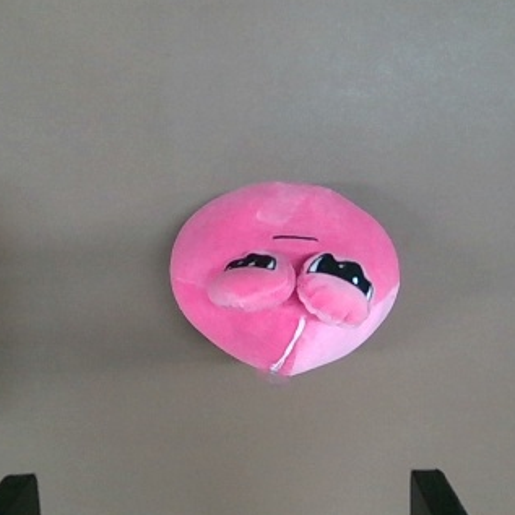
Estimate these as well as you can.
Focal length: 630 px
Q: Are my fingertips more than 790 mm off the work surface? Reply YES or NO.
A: NO
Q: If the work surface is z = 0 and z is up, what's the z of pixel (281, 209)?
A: roughly 100 mm
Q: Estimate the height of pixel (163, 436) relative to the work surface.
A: roughly 0 mm
